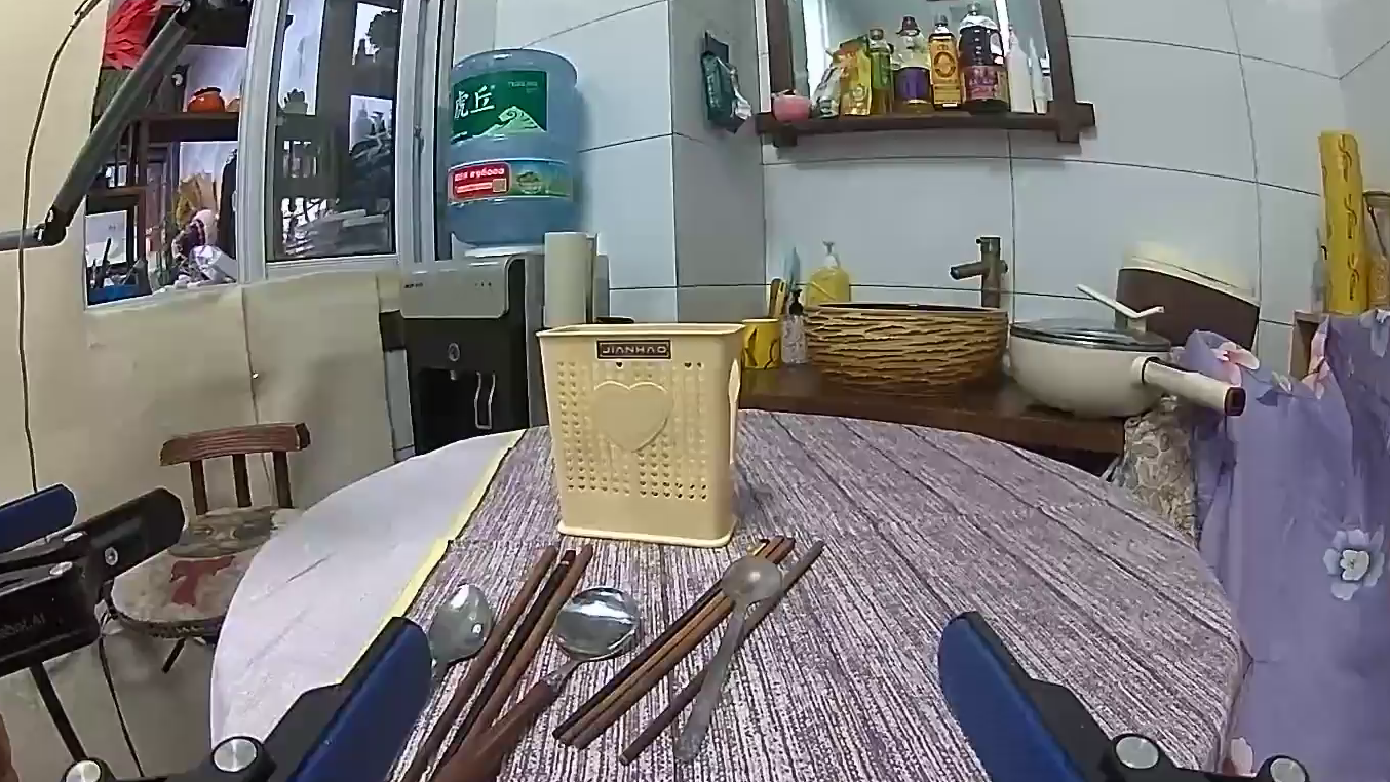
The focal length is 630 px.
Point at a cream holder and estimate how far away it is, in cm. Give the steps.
Location: (646, 433)
Opposite edges: (550, 434), (736, 436)
Size in pixels = √((736 − 550)² + (436 − 434)²) = 186 px
Actual size ≈ 13.6 cm
Distance = focal length × actual size / size in pixels = 630 × 13.6 / 186 = 46.1 cm
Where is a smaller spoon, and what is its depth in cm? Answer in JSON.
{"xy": [751, 580], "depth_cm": 39.0}
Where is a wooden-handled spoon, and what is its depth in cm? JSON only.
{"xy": [594, 625], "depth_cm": 31.5}
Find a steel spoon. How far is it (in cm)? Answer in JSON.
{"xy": [461, 625], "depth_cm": 32.5}
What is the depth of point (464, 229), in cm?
110.8
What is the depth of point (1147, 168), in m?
0.96
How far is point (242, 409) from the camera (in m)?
0.91
